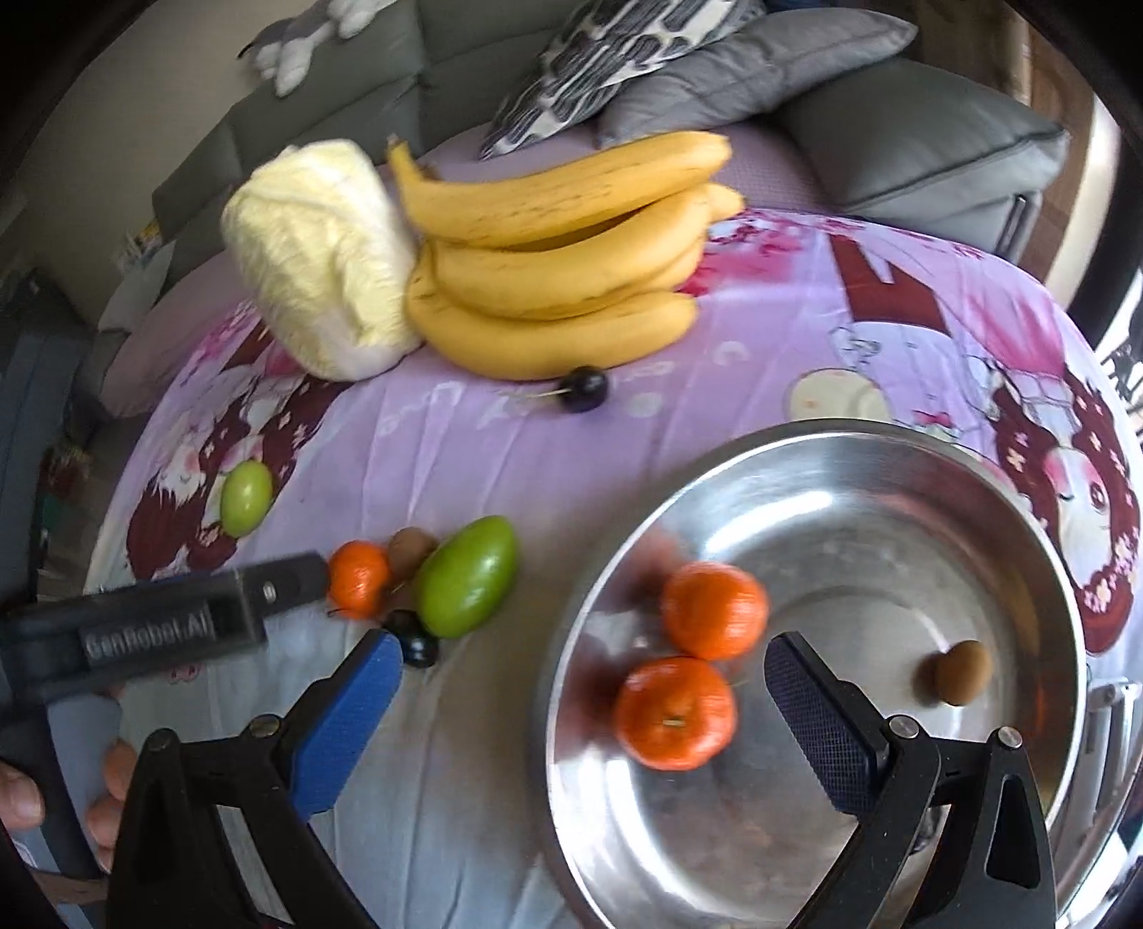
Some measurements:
Is the gripper opening of 0.05 m too narrow to fit around the green fruit seen at [462, 582]? Write 1 for yes and 0 for no. -> 0
If the camera stays put, does the steel bowl seen at [886, 547] need to go right or left to end up horizontally centred? -> left
Where the steel bowl seen at [886, 547] currently is, that's where the green fruit seen at [462, 582] should go; what's the move in the camera's left/right, up/down and forward/back directions? Measure in m. Count right and down and forward as positive. -> (0.176, -0.012, -0.009)
